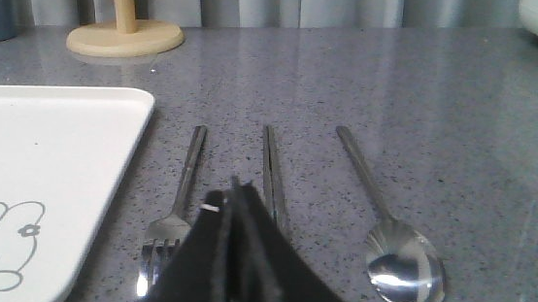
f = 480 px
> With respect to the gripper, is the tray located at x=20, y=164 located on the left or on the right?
left
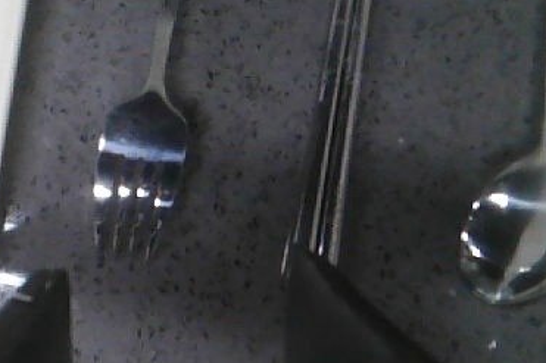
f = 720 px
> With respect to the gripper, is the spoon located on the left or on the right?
right
